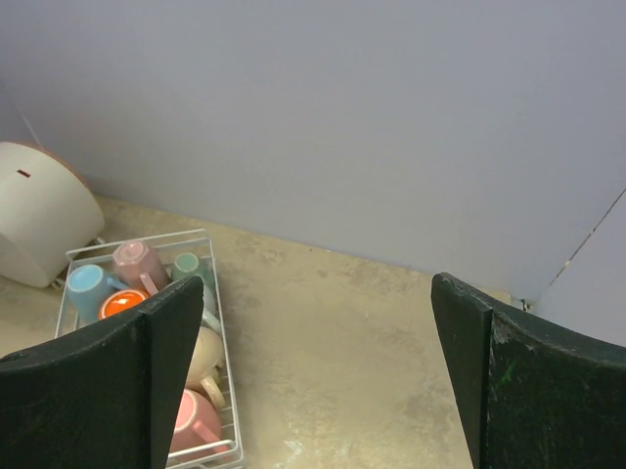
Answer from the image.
**camera to the large white container at (39, 209) distance pls
A) 278 mm B) 1065 mm C) 435 mm D) 680 mm**
D) 680 mm

**Tell me the distance from the camera to point (226, 275).
A) 1612 mm B) 843 mm**
B) 843 mm

**So how far away from us is point (231, 35) in this picture?
A) 616 mm B) 2333 mm C) 1199 mm**
A) 616 mm

**Taking point (578, 391) as the reference, how far behind it is point (470, 410) in depth?
A) 68 mm B) 47 mm C) 97 mm**
B) 47 mm

**Please compare point (376, 153) and point (11, 129) and say which is nearer to the camera.
A) point (376, 153) B) point (11, 129)**
A) point (376, 153)

**i need the depth for point (131, 290)
A) 654 mm B) 336 mm**
A) 654 mm

